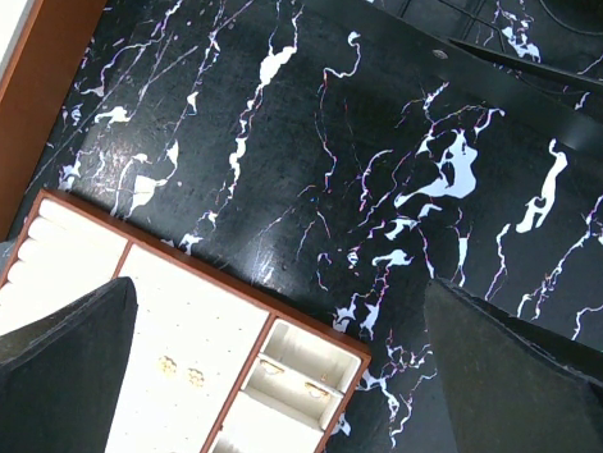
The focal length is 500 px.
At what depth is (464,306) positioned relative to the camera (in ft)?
0.39

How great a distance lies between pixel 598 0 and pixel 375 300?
0.710 ft

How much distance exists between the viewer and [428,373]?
1.011 ft

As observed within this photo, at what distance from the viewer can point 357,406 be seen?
310 mm

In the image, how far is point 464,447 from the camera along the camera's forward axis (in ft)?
0.39

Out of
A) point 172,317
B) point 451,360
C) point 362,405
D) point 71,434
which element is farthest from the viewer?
point 362,405

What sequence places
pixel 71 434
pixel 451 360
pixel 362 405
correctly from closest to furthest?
1. pixel 71 434
2. pixel 451 360
3. pixel 362 405

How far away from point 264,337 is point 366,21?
17.8 cm

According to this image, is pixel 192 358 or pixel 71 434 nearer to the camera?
pixel 71 434

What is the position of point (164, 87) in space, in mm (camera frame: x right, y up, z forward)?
(-83, 84, 300)

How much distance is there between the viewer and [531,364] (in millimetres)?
87

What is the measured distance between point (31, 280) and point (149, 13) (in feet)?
0.57

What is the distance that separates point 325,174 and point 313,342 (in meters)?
0.10

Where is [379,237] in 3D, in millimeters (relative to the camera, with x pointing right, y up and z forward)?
(47, -6, 303)

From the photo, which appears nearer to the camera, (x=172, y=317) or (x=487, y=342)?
(x=487, y=342)

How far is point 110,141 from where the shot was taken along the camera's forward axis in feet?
0.99

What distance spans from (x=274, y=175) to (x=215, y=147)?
0.04 metres

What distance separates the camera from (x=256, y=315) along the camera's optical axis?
28.5 cm

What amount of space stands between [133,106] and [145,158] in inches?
1.25

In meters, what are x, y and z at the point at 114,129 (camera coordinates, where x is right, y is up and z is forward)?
(-0.115, 0.059, 0.302)

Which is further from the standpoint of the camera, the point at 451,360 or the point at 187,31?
the point at 187,31

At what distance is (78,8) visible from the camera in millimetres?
272

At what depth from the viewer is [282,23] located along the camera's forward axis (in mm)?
296
